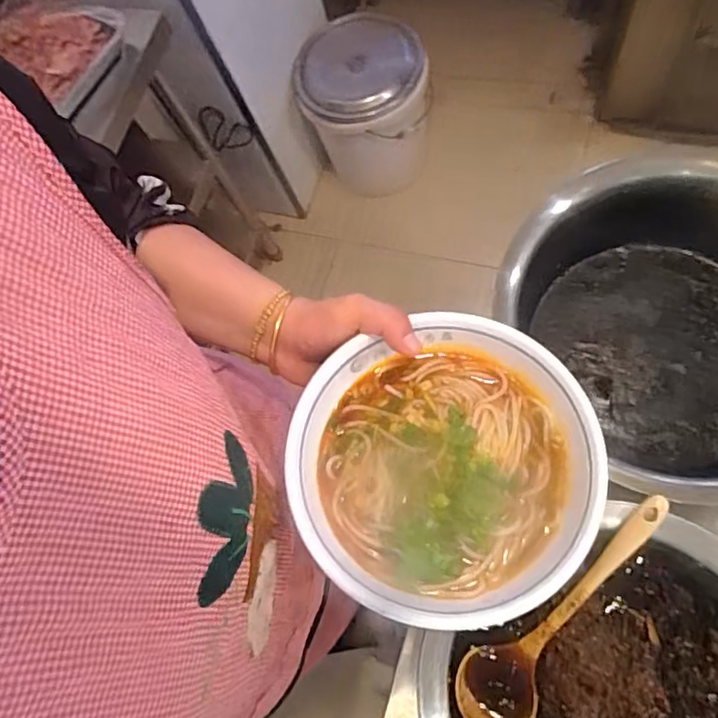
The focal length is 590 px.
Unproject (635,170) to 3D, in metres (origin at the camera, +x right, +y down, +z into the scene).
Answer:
(0.257, -0.175, 0.544)

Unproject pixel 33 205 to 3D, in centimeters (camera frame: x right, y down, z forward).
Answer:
(-12.7, -6.0, 22.8)

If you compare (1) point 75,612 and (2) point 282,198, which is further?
(2) point 282,198

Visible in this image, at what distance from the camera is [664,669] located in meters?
0.496

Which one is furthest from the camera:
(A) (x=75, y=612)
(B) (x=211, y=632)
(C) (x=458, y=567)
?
(C) (x=458, y=567)

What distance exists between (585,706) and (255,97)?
1.315 metres

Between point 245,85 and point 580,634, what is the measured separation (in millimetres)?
1268

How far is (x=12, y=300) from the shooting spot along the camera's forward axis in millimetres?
211

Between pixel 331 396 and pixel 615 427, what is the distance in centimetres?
33.7

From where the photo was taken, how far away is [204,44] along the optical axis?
105.0cm

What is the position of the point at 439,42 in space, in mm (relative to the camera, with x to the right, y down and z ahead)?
(219, -861, 1593)

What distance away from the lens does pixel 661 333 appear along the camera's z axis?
1.996 ft

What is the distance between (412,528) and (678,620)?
28.8 cm

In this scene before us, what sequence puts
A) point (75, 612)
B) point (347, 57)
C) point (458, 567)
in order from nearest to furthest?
point (75, 612), point (458, 567), point (347, 57)

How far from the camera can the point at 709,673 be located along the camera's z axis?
48.8 cm

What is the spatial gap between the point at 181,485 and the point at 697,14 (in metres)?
1.524

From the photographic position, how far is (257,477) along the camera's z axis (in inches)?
12.93

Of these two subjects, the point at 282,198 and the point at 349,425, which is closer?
the point at 349,425

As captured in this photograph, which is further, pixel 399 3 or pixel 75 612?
pixel 399 3

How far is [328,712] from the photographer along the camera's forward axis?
1275 millimetres

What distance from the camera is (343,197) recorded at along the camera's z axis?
1.615 meters

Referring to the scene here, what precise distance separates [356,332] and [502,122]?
142.1 centimetres

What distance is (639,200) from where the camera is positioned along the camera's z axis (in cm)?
57.6
